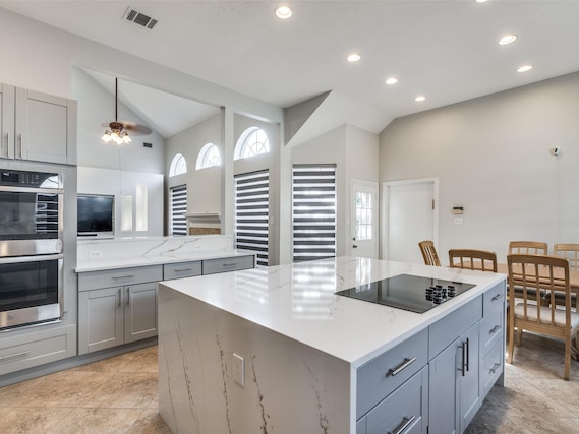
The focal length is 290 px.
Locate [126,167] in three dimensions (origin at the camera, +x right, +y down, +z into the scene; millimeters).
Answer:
(-2616, -801, 4707)

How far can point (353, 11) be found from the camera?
8.44ft

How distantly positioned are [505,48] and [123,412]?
4.83m

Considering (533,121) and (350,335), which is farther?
(533,121)

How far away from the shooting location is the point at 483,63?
3.52 metres

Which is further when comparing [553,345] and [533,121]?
[533,121]

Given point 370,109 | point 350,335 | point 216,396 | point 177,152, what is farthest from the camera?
point 177,152

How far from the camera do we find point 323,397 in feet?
3.00

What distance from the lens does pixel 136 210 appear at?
15.3 ft

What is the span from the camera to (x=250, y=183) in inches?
218

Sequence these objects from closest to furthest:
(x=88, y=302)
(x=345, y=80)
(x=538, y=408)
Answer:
1. (x=538, y=408)
2. (x=88, y=302)
3. (x=345, y=80)

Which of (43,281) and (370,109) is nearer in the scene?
(43,281)

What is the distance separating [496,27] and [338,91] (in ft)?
6.25

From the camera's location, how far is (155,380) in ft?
7.82

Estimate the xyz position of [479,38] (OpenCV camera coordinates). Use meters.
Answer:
(1.93, -1.81, 3.00)

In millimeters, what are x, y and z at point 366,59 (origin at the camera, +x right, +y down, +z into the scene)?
(886, -1809, 3385)

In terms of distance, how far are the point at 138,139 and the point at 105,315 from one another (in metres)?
3.38

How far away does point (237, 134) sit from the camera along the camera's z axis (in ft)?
19.2

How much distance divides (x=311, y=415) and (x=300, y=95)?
4.19 m

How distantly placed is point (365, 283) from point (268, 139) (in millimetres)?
3921

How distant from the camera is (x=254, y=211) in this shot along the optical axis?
5.43 meters

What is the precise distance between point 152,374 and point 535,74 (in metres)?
5.56

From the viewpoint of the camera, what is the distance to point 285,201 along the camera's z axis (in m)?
4.94
